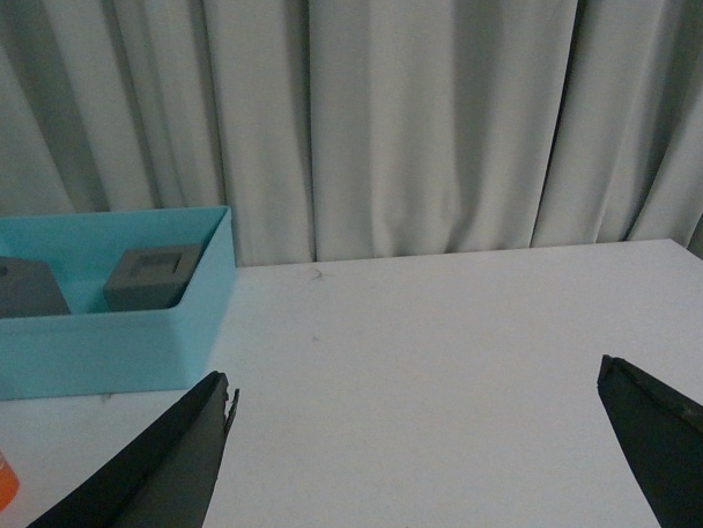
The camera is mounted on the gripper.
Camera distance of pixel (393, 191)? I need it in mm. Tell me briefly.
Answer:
The distance from the camera to pixel (393, 191) is 630 mm.
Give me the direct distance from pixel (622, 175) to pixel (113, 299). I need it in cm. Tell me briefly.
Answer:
From pixel (622, 175) to pixel (113, 299) it is 67.4 cm.
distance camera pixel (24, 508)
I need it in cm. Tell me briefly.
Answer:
Pixel (24, 508) appears at a camera distance of 35.7 cm.
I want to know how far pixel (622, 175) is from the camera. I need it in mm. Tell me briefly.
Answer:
The camera is separated from pixel (622, 175) by 644 mm.
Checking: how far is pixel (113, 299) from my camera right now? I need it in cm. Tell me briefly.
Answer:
Measured from the camera, pixel (113, 299) is 48.5 cm away.
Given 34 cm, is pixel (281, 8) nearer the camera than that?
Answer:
No
